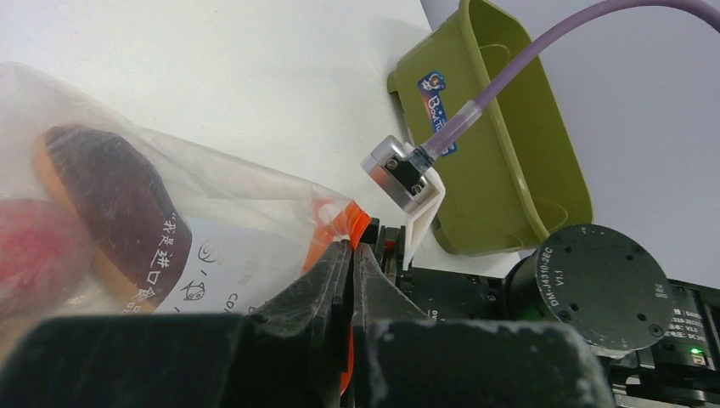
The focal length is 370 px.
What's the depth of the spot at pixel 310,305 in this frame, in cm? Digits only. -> 8.5
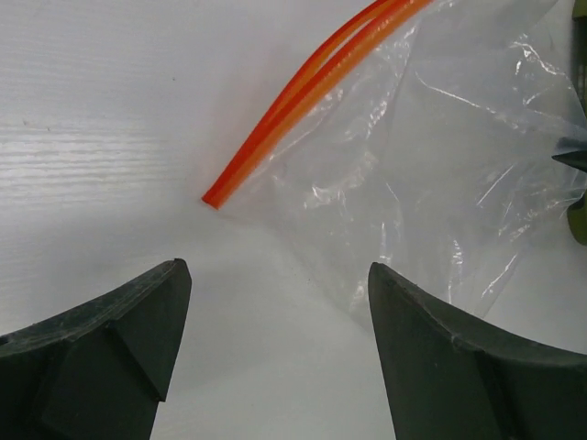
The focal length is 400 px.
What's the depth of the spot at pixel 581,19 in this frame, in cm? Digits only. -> 49.0
